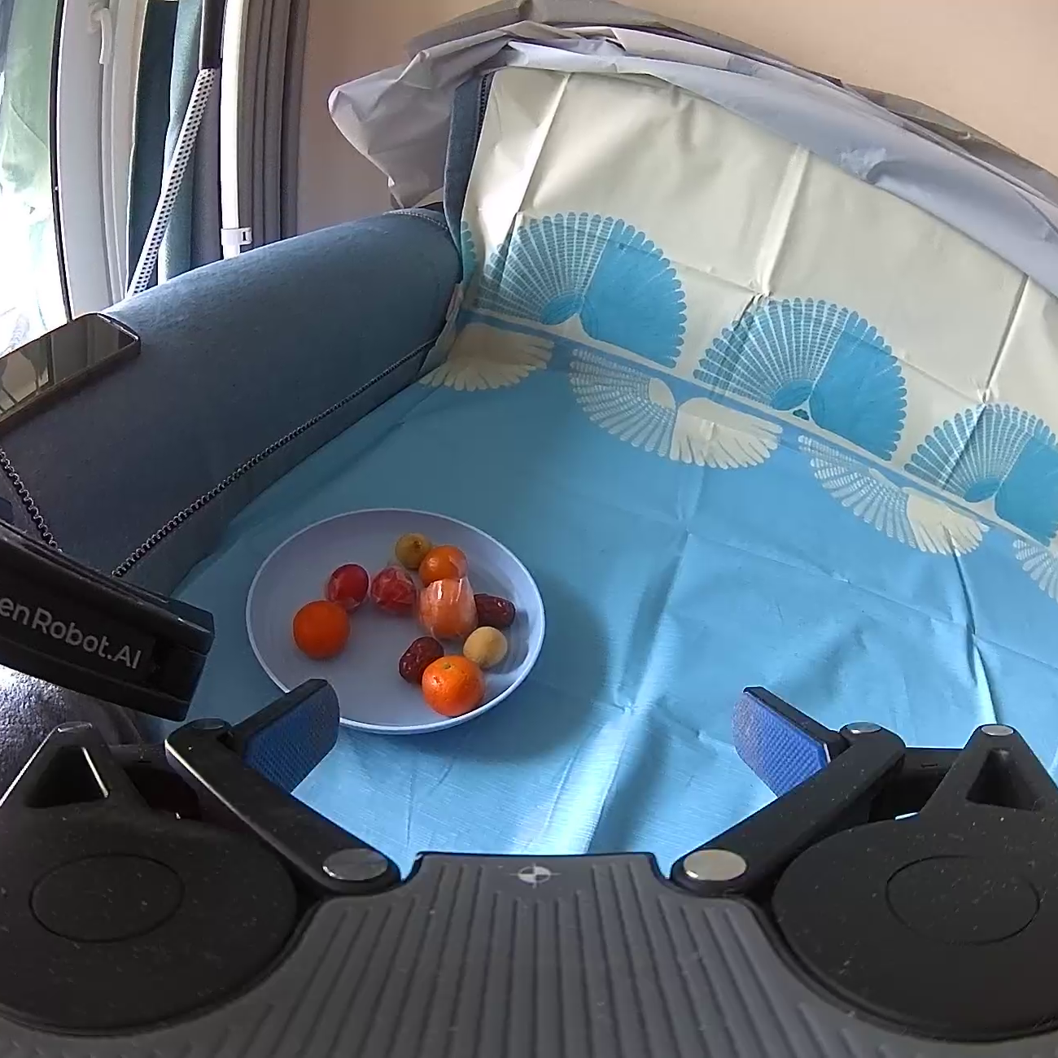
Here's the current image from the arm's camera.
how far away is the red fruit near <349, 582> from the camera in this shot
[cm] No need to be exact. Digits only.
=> 40
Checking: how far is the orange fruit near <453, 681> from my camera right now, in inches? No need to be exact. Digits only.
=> 14
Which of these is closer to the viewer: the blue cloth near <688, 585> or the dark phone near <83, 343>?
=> dark phone
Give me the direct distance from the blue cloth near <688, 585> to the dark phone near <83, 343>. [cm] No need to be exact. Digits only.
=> 51
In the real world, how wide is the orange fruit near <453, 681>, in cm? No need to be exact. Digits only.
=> 4
